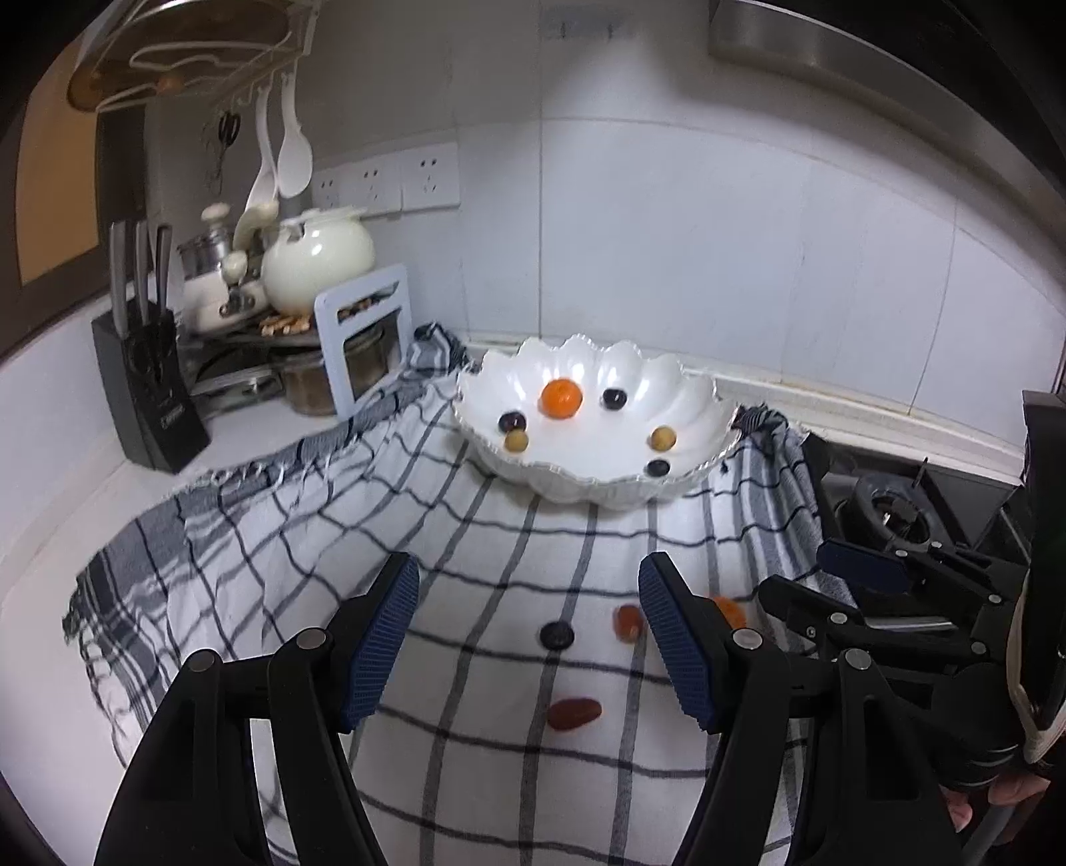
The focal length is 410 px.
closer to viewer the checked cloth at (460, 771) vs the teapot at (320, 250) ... The checked cloth.
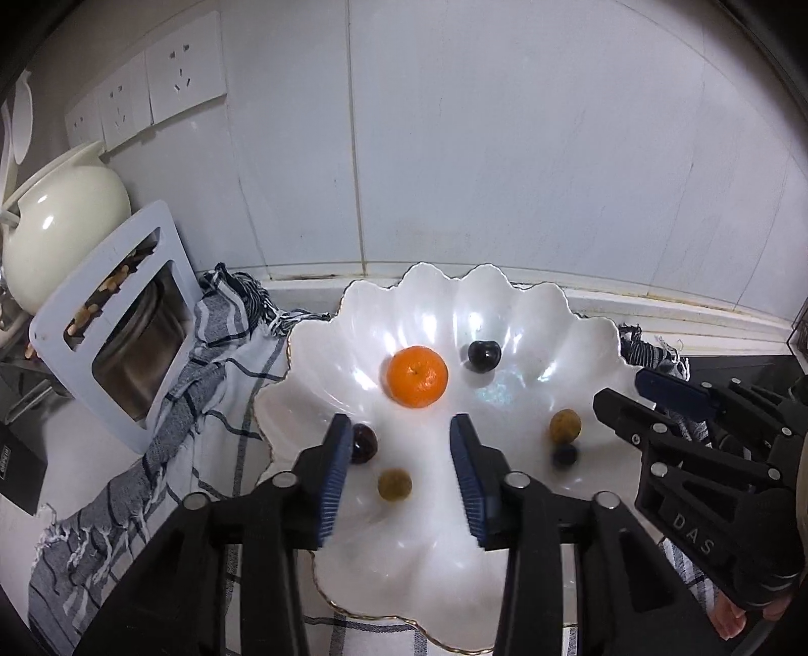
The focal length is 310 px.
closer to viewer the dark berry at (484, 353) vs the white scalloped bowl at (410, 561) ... The white scalloped bowl.
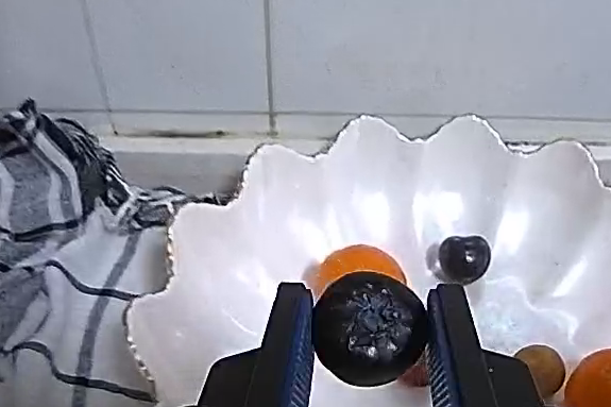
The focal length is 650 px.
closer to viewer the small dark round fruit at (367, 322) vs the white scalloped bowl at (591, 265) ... The small dark round fruit.
